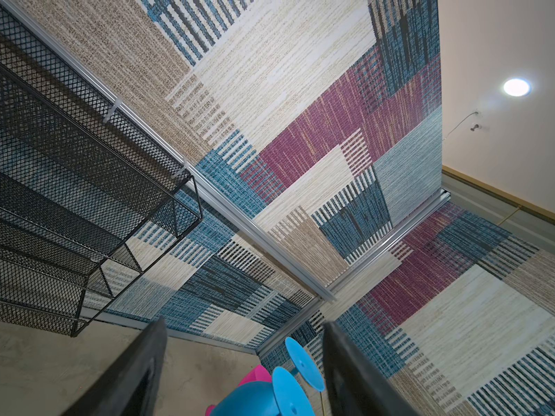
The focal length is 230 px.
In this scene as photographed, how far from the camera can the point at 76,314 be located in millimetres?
368

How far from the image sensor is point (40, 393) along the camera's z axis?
1.055 ft

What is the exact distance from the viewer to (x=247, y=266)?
2.317 ft

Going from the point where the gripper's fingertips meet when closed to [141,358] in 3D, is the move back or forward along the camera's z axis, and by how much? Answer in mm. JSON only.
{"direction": "back", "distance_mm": 25}

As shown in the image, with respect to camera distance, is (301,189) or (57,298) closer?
(57,298)

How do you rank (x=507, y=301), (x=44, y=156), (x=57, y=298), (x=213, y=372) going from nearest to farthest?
(x=44, y=156), (x=57, y=298), (x=213, y=372), (x=507, y=301)

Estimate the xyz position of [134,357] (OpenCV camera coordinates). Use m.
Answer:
(-0.045, 0.044, 0.067)

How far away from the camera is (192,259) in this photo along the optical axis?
1.921 ft

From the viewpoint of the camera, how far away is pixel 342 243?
34.11 inches

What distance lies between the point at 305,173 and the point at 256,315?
1.852ft

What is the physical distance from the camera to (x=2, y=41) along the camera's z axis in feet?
0.71

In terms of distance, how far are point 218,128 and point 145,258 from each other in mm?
334

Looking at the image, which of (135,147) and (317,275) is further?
(317,275)

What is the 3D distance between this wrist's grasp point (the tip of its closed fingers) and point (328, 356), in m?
0.04

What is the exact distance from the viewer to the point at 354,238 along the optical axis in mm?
887

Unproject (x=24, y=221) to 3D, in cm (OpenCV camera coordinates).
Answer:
(-42.3, 2.2, 33.0)

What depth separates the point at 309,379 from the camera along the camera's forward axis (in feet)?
1.11

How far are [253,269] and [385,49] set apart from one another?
607 mm

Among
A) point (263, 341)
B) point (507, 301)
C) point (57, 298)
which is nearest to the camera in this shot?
point (57, 298)

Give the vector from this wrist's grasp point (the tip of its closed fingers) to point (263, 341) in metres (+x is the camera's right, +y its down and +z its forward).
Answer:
(-0.055, 0.485, 0.914)

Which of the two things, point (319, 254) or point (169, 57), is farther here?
point (319, 254)

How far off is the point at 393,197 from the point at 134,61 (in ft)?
2.66

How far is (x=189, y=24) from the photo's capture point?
0.32m

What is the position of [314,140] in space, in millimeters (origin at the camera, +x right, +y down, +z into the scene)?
(80, -145, 547)

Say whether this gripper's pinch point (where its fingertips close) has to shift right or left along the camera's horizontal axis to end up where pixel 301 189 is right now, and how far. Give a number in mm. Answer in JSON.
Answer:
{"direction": "right", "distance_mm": 72}

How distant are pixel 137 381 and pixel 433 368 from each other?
0.95m

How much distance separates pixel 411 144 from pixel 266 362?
931mm
